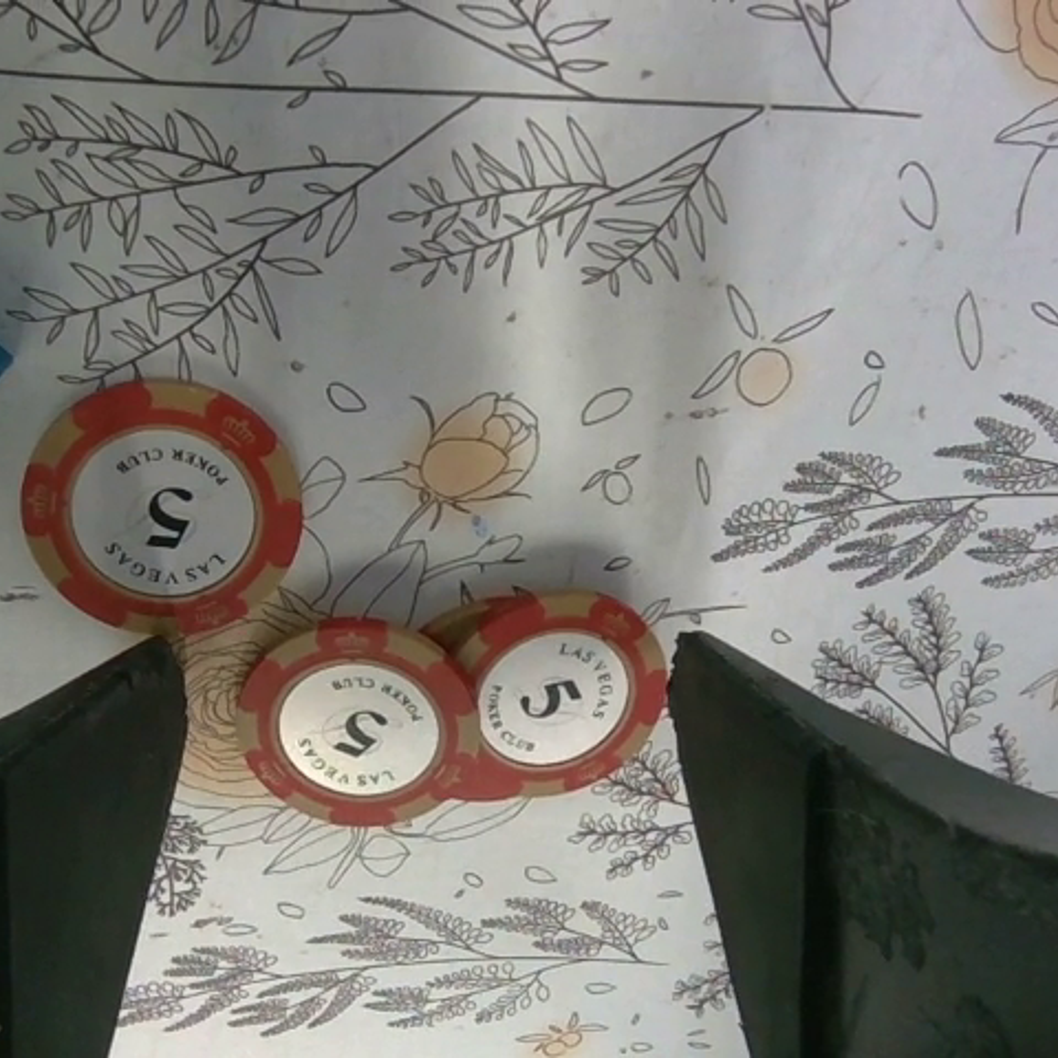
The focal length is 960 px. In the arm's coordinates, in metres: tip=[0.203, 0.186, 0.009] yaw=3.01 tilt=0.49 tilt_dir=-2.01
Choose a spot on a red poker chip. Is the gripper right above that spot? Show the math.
Red poker chip: at (563, 655)
Spot straight below the gripper: (427, 656)
Error right in the picture: about 0.023 m
Error up in the picture: about -0.003 m
Picture right, in the arm's axes = (cos(yaw), sin(yaw)) = (cos(3.01), sin(3.01)) = (-0.991, 0.131)
Picture up, in the arm's axes = (-sin(yaw), cos(yaw)) = (-0.131, -0.991)
Move = error right * picture right + error up * picture up = 0.023 * (-0.991, 0.131) + (-0.003) * (-0.131, -0.991) = (-0.022, 0.006) m
Goal = tip + move = (0.203, 0.186) + (-0.022, 0.006) = (0.181, 0.192) m
Length of the move = sqrt((-0.022)^2 + 0.006^2) = 0.023 m
Lined up (within 0.02 m)? 0.023 >= 0.02, so no
